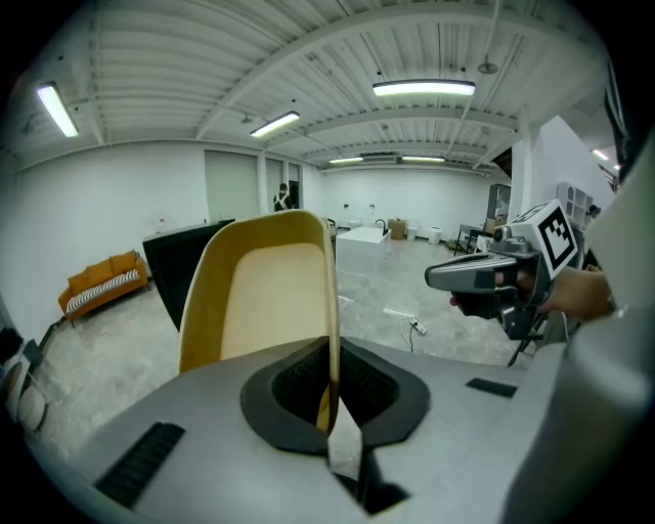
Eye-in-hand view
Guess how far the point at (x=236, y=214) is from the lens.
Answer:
Approximately 3.79 m.
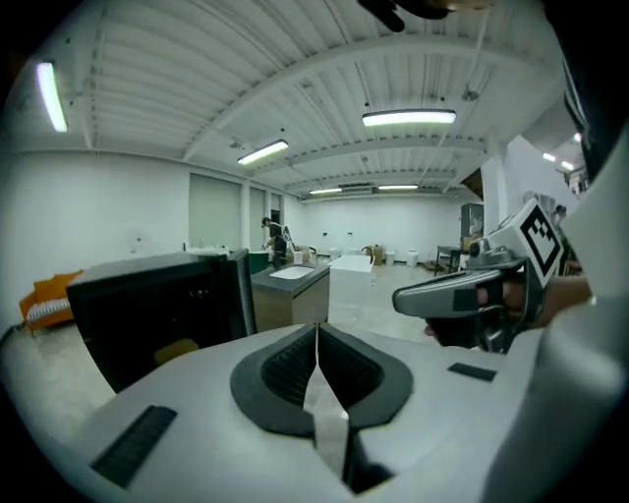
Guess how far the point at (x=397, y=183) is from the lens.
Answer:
Approximately 4.24 m.
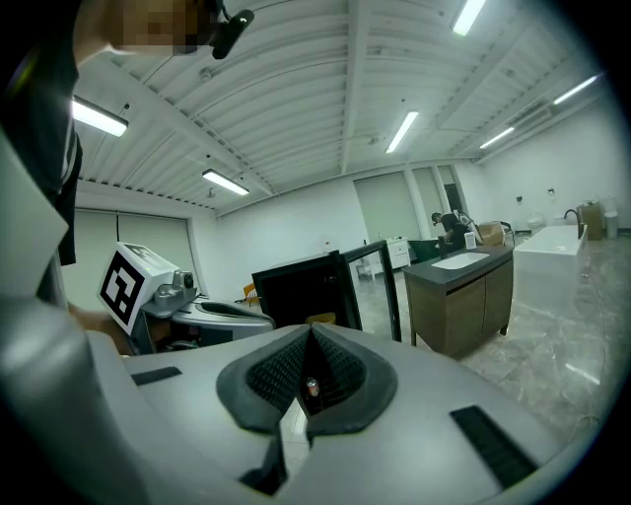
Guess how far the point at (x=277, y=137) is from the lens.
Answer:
Approximately 2.02 m.
